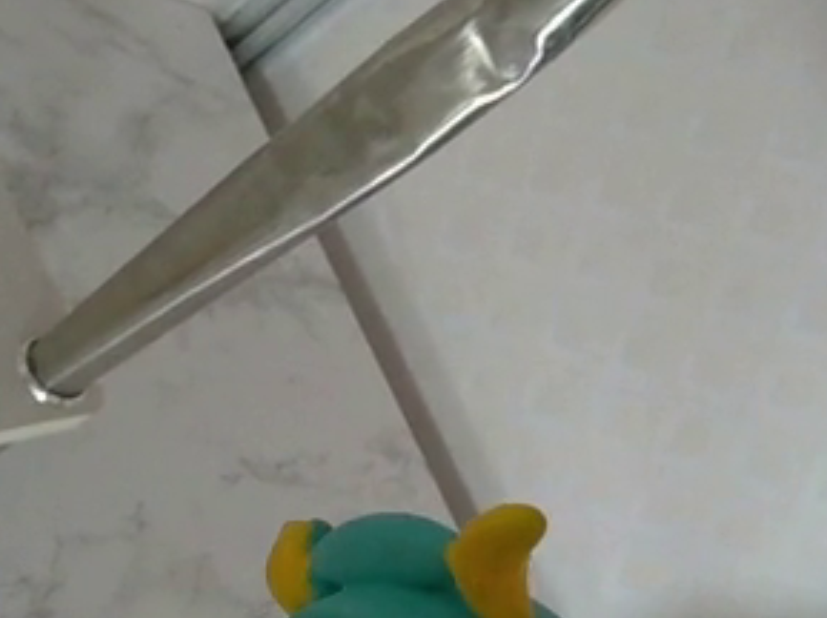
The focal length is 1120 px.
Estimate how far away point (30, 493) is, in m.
0.483
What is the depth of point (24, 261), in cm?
44.7
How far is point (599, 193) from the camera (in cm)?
74.9
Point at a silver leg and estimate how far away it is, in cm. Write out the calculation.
Location: (473, 50)
Edges: (301, 114), (364, 199)
Size in pixels = √((364 − 301)² + (199 − 114)²) = 106 px
True size ≈ 3.3 cm
Distance from the camera = focal length × true size / size in pixels = 1120 × 3.3 / 106 = 34.9 cm
